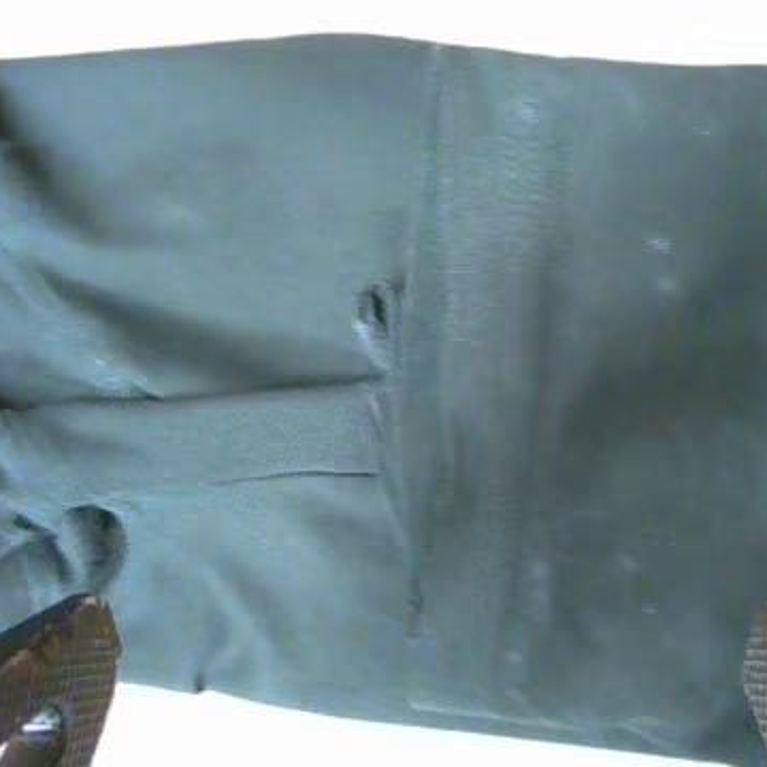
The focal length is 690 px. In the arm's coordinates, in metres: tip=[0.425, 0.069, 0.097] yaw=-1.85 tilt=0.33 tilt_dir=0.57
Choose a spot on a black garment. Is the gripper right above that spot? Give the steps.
Black garment: pixel (444, 361)
Where the gripper would land: (518, 443)
Gap right in the image ~ -0.021 m
Gap up in the image ~ 0.021 m
Image right, in the arm's axes = (cos(yaw), sin(yaw)) = (cos(-1.85), sin(-1.85)) = (-0.276, -0.961)
Image up, in the arm's axes = (-sin(yaw), cos(yaw)) = (0.961, -0.276)
Move = gap right * image right + gap up * image up = -0.021 * (-0.276, -0.961) + 0.021 * (0.961, -0.276) = (0.026, 0.014) m
Goal = tip + move = (0.425, 0.069) + (0.026, 0.014) = (0.451, 0.083) m
Length of the move = sqrt(0.026**2 + 0.014**2) = 0.030 m
Lined up (within 0.02 m)? 0.030 >= 0.02, so no
